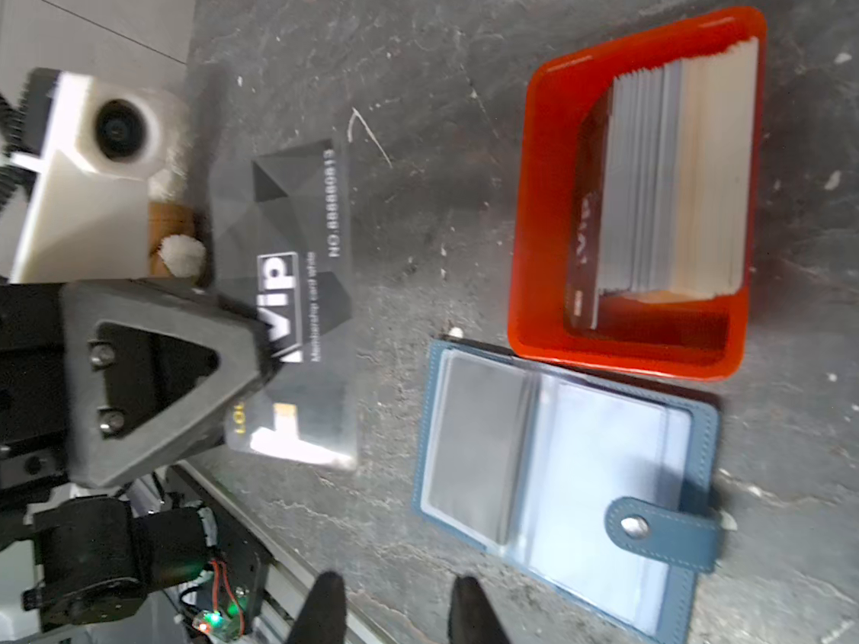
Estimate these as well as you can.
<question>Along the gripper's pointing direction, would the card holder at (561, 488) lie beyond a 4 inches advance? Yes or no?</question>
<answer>Yes.</answer>
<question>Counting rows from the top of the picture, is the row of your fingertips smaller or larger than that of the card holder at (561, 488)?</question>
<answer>The row number is larger for the fingertips.</answer>
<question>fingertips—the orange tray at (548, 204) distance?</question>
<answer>roughly 0.20 meters</answer>
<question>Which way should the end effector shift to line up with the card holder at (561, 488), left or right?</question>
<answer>Confirmed: right.</answer>
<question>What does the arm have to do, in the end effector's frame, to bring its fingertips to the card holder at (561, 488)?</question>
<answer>It's 0.08 meters right, 0.10 meters down and 0.13 meters forward in the gripper's frame.</answer>
